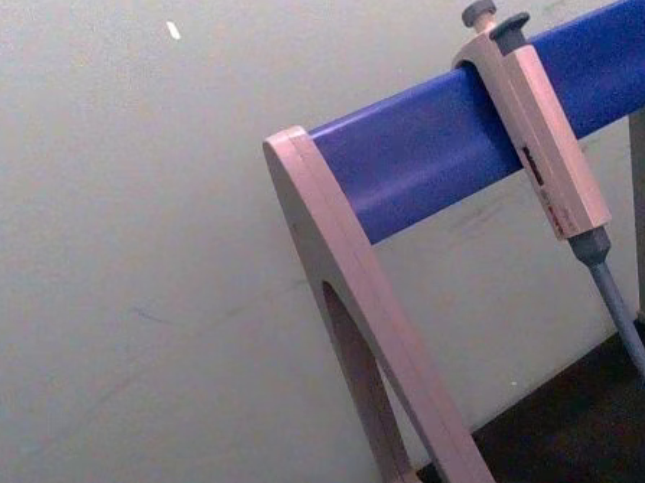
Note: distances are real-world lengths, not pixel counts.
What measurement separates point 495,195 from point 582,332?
14.5cm

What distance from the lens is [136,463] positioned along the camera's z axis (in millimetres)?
377

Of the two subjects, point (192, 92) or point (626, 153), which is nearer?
point (192, 92)

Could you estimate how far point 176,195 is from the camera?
14.09 inches

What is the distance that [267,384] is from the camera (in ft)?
1.294

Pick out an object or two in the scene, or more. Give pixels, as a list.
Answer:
- blue crossbar (491, 130)

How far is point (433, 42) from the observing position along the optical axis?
0.390 meters

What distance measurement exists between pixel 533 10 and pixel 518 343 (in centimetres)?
25.1

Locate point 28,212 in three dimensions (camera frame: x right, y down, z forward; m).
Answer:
(-0.169, -0.016, 0.333)

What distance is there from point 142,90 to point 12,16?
7.3 cm

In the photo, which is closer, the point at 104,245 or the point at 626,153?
the point at 104,245

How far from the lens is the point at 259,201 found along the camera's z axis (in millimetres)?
374

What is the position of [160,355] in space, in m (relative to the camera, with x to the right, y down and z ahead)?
(-0.104, 0.074, 0.370)

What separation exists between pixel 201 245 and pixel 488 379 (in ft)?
0.799

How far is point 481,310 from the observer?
43.1 cm

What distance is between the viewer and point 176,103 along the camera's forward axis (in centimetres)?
34.9

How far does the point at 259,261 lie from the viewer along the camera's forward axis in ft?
1.243
